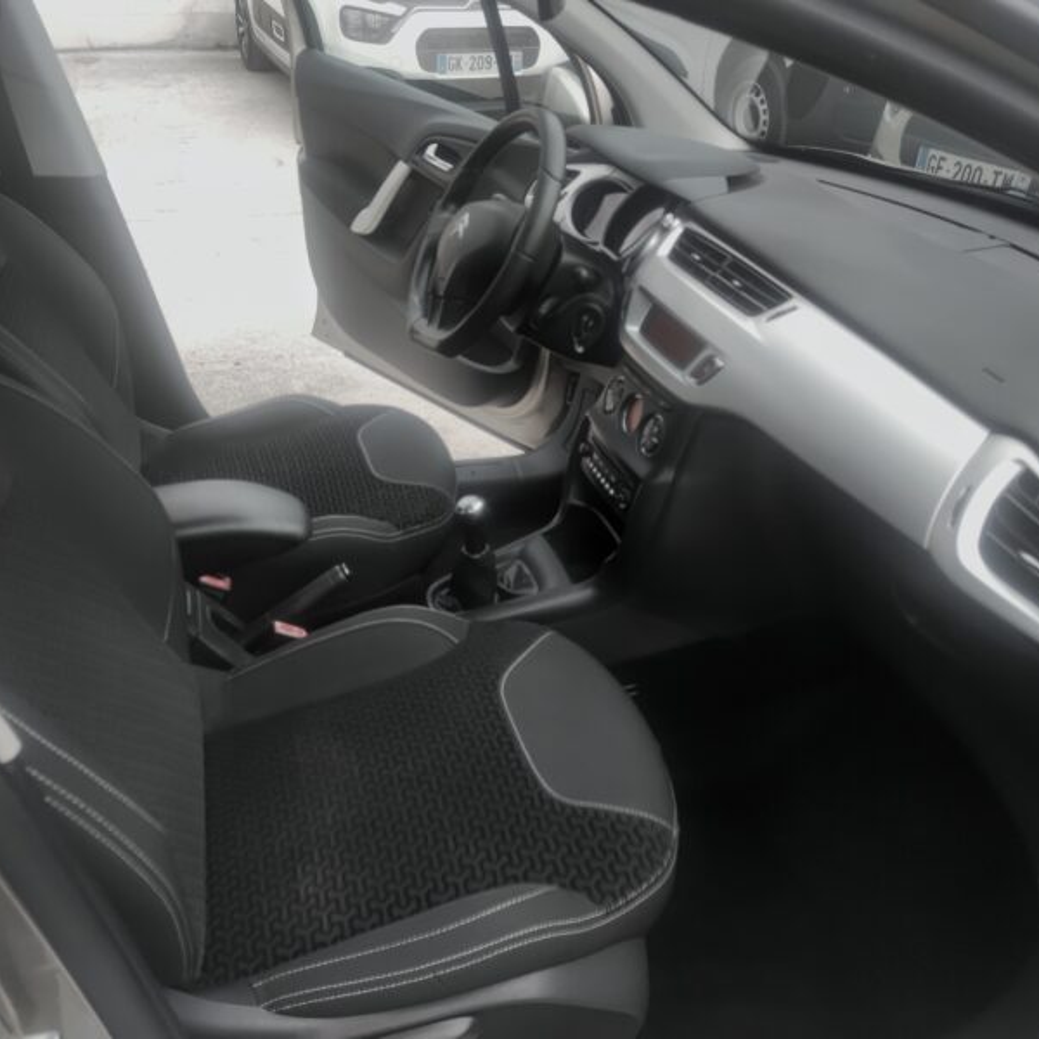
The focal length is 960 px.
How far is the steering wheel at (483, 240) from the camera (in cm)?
138.4
